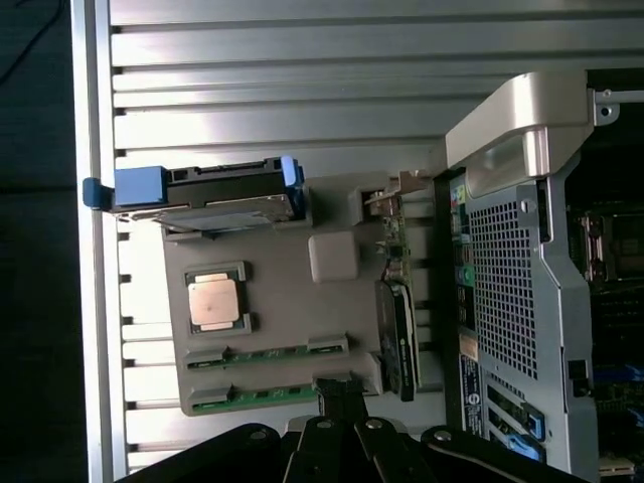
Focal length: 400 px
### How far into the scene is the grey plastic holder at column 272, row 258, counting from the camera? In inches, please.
Close to 14.5 in.

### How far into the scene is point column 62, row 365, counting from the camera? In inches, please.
Somewhere near 46.3 in.

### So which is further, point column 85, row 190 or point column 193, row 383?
Point column 193, row 383 is the farther one.

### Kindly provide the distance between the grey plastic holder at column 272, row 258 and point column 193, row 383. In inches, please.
It comes to 5.4 in.

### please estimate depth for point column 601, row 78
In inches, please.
8.5 in, roughly.

